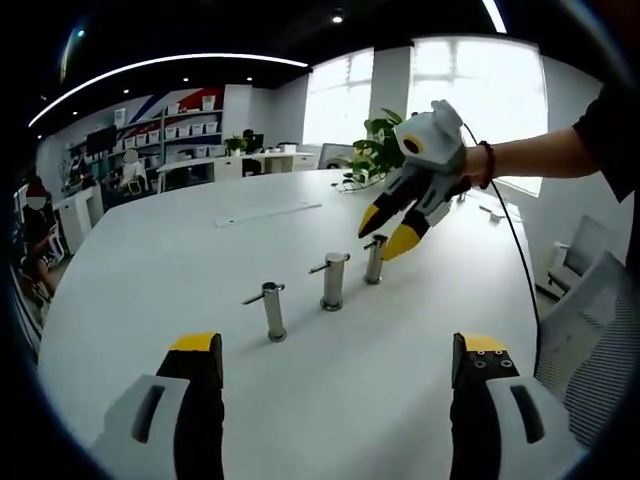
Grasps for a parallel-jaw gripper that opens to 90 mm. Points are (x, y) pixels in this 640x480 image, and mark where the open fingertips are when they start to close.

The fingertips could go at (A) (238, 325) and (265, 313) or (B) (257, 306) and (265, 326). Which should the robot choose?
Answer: B

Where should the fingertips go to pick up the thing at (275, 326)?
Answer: [[254, 309], [289, 315]]

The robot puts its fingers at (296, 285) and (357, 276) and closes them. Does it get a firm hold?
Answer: Yes

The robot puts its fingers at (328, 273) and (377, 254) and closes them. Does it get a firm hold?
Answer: No

